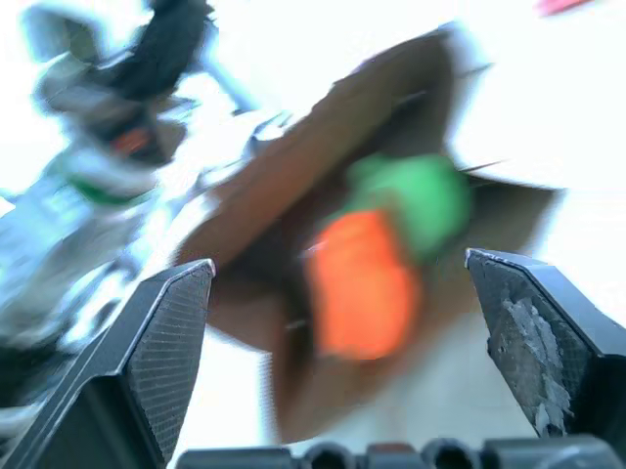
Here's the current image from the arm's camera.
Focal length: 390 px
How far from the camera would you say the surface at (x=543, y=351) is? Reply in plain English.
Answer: About 0.071 m from the camera.
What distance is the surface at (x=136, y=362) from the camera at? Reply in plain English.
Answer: Maybe 0.063 m.
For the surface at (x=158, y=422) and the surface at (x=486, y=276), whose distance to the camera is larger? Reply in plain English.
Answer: the surface at (x=486, y=276)
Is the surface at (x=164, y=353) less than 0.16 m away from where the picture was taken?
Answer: yes
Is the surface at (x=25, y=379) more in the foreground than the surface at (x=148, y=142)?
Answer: no
